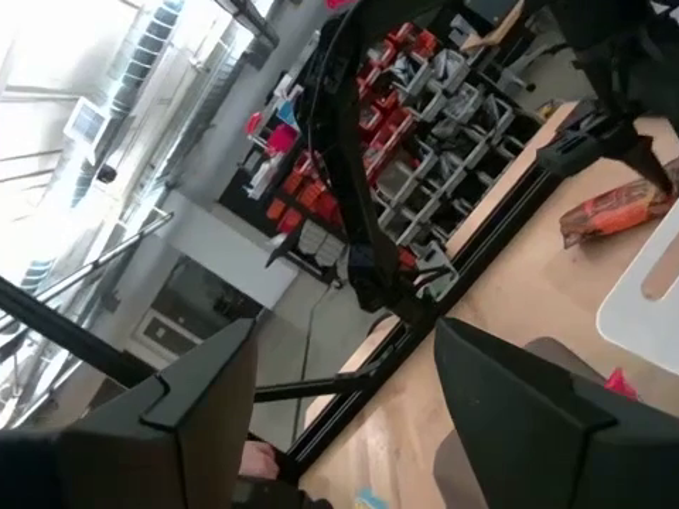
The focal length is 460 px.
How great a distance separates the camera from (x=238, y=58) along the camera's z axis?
14.558 feet

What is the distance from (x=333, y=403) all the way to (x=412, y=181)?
62.83 inches

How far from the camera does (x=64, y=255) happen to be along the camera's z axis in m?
4.142

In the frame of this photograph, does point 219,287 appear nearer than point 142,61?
No

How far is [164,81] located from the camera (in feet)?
13.238

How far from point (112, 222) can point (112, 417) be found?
487.1 centimetres

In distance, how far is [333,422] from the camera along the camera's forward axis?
751 millimetres

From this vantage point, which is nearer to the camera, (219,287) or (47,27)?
(47,27)

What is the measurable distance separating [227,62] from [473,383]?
485.4cm

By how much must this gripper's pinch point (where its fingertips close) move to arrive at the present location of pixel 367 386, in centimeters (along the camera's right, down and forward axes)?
(4.0, 18.8, 61.2)

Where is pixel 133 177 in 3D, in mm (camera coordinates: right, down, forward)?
(-2031, -760, 4342)

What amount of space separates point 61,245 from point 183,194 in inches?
50.75

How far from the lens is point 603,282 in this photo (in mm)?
454

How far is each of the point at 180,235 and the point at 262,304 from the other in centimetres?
115.7

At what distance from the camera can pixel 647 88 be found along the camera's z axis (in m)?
0.368

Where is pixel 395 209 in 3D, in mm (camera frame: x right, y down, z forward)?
(268, -218, 2279)

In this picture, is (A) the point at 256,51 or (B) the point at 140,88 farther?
(A) the point at 256,51

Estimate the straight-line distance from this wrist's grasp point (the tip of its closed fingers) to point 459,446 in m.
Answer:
0.306

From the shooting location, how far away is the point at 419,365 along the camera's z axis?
66.5 centimetres

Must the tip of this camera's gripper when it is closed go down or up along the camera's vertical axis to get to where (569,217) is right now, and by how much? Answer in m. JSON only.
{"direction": "up", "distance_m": 0.060}

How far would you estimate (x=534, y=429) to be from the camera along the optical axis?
0.071 m

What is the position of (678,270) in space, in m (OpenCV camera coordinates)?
(0.239, 0.012, 0.342)

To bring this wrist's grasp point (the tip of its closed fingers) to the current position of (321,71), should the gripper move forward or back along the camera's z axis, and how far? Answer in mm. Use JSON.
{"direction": "forward", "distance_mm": 347}

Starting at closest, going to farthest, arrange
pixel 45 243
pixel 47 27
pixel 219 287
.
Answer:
1. pixel 47 27
2. pixel 45 243
3. pixel 219 287

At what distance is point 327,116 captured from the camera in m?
0.487

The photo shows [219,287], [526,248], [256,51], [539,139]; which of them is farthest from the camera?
[219,287]

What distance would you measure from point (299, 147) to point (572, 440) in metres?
2.436
